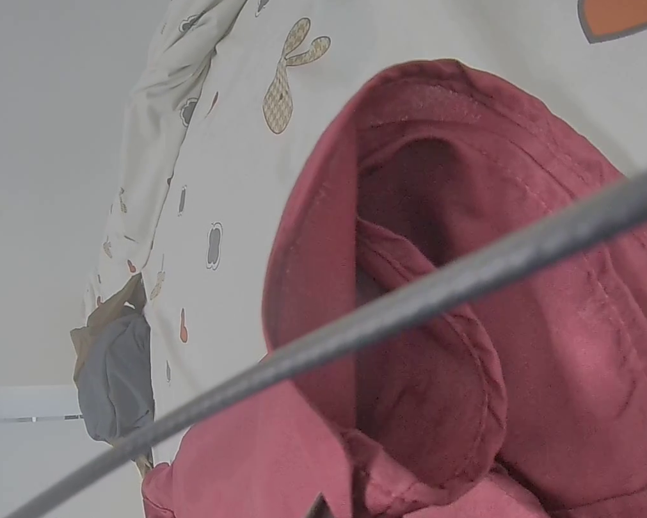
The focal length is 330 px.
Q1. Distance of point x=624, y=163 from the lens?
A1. 6.1 cm

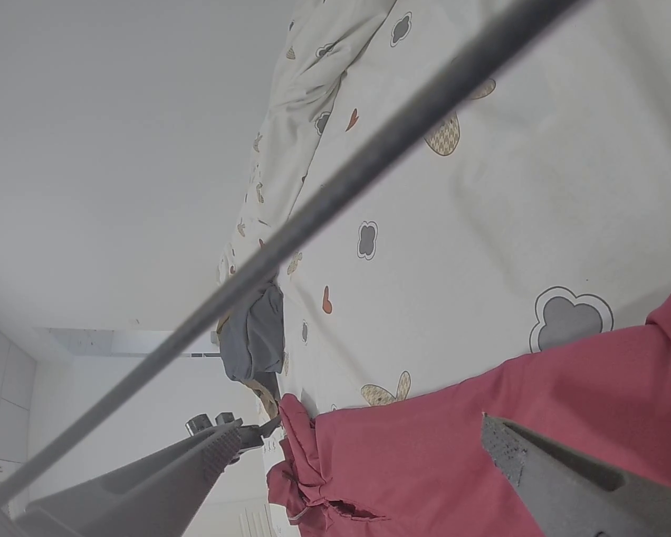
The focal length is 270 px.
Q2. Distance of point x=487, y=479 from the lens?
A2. 11.2 cm

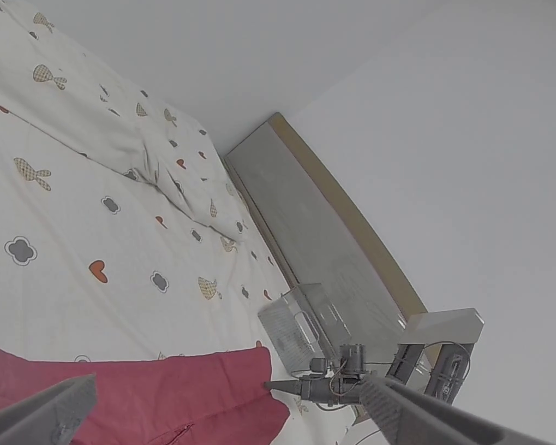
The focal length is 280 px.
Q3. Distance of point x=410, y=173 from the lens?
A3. 131.6 cm

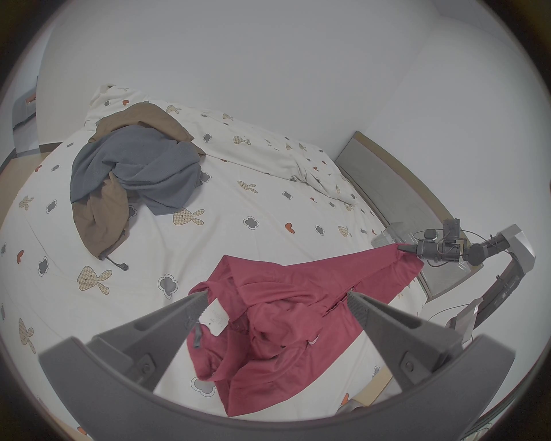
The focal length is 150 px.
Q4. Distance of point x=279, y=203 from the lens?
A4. 55.4 cm

